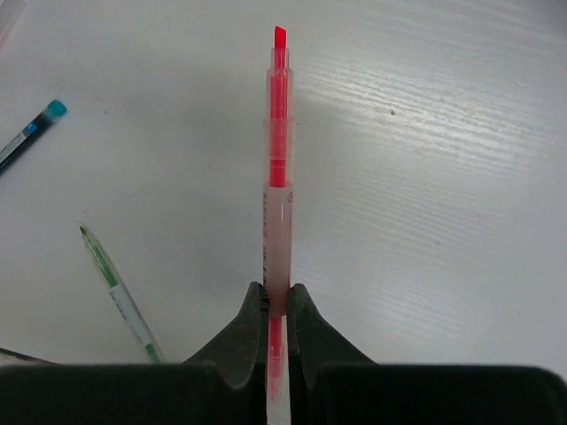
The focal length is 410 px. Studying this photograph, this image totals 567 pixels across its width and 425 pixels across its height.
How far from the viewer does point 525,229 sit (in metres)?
0.250

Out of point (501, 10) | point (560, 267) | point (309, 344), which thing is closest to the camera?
point (309, 344)

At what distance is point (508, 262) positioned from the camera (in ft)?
0.838

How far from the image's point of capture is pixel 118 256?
0.277 metres

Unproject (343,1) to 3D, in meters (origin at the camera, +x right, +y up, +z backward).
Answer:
(0.034, 0.118, -0.231)

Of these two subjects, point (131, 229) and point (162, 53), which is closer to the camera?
point (162, 53)

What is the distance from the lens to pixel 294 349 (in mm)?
85

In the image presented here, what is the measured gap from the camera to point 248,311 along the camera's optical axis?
11.0 cm

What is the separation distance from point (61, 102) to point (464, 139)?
0.247 meters

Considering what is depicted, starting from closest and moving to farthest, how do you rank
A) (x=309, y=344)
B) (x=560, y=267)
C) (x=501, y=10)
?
(x=309, y=344), (x=501, y=10), (x=560, y=267)

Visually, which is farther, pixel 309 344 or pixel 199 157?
pixel 199 157

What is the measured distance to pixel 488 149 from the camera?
0.793ft

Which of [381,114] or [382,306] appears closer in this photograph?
[381,114]

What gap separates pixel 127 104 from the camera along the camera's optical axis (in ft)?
0.832

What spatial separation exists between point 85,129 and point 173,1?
0.311 feet

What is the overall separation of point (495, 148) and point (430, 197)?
0.047 meters

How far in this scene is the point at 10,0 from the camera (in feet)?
0.805

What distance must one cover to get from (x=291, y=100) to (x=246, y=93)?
28 millimetres

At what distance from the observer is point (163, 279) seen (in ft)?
0.911

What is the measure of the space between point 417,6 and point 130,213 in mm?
213

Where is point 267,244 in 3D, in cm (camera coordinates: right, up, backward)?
(-0.5, -1.0, -13.2)

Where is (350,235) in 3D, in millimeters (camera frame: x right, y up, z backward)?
(42, -15, -260)

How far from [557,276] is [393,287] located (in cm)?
10.2
